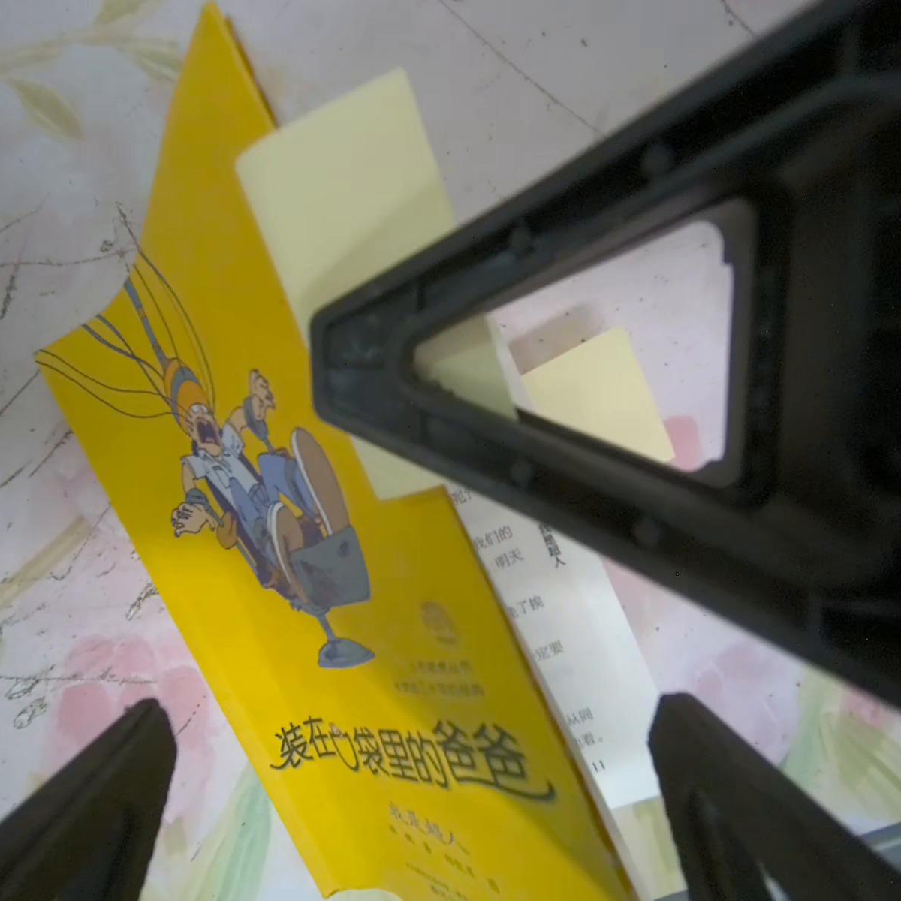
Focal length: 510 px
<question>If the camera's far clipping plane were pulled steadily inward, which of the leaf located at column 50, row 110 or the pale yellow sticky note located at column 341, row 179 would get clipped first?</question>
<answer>the leaf</answer>
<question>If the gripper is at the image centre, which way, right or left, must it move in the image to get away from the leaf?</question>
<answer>right</answer>
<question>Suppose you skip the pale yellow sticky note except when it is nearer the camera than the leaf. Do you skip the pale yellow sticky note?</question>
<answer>no</answer>
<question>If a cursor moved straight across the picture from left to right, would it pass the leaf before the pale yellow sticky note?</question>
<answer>yes</answer>
